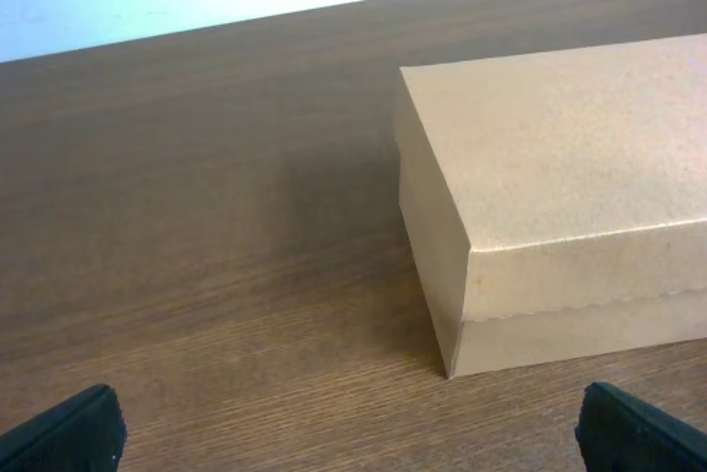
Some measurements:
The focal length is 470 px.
The lateral correction needed for the box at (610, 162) is to the right.
The gripper-frame vertical offset from the gripper line to the box comes out to 0.7 in up.
Only counting the approach direction, the box is forward of the fingertip plane by 4.4 in.
